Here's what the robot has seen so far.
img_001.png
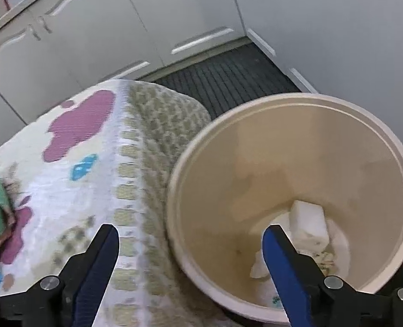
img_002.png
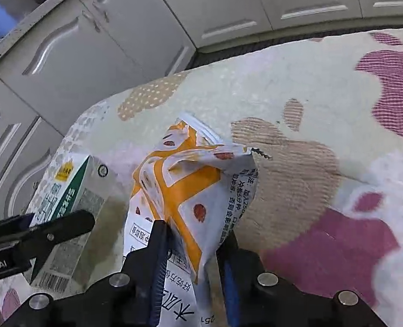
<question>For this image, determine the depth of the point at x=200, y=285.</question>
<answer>About 9.4 centimeters.</answer>
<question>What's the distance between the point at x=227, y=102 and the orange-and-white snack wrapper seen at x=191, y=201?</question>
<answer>About 18.1 centimeters.</answer>
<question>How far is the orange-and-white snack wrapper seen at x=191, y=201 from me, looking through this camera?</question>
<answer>About 9.4 centimeters.</answer>
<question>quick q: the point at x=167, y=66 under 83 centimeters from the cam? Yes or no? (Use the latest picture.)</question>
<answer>No.</answer>
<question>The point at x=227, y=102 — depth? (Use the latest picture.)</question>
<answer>About 25.7 centimeters.</answer>
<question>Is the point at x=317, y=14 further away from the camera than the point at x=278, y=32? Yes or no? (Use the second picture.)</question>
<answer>No.</answer>
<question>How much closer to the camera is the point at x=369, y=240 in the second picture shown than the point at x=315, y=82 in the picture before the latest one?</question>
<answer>60.7 centimeters.</answer>
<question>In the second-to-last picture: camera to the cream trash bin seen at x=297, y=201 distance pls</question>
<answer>About 45.3 centimeters.</answer>
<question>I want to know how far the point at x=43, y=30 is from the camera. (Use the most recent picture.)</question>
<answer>About 67.6 centimeters.</answer>
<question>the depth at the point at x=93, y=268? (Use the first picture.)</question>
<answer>About 8.4 centimeters.</answer>
